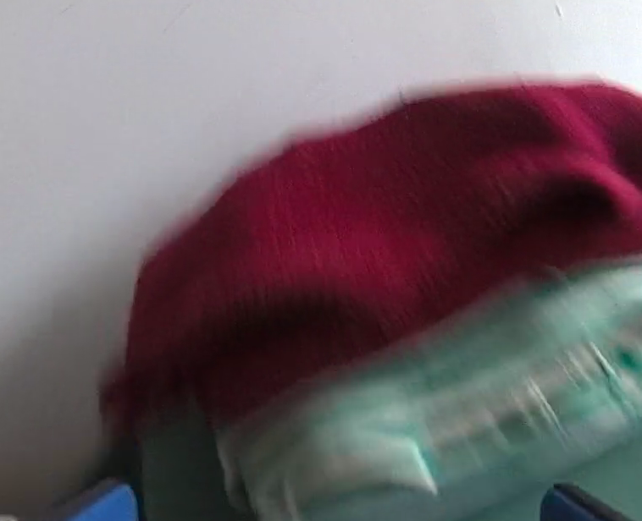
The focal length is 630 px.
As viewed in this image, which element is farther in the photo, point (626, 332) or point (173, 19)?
point (173, 19)

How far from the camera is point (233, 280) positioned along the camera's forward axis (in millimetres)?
220

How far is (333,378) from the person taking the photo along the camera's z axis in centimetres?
23.4

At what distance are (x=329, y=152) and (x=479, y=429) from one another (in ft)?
0.444

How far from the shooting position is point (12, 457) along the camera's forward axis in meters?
0.375

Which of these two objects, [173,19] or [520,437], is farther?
[173,19]

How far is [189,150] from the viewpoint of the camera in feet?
1.160

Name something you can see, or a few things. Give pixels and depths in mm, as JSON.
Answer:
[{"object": "dark red knitted garment", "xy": [408, 230], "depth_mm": 238}]

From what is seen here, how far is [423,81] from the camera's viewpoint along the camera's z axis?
38.3 centimetres

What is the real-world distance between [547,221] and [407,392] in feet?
0.283

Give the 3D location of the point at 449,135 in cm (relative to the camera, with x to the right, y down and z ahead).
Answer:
(5.4, -5.5, 26.7)

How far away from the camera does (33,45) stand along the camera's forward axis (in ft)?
1.014

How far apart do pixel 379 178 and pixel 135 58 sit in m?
0.163

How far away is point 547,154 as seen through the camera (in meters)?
0.237

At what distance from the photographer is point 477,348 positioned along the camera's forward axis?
0.238 metres

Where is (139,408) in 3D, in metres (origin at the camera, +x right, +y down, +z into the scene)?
(-0.067, 0.053, 0.223)
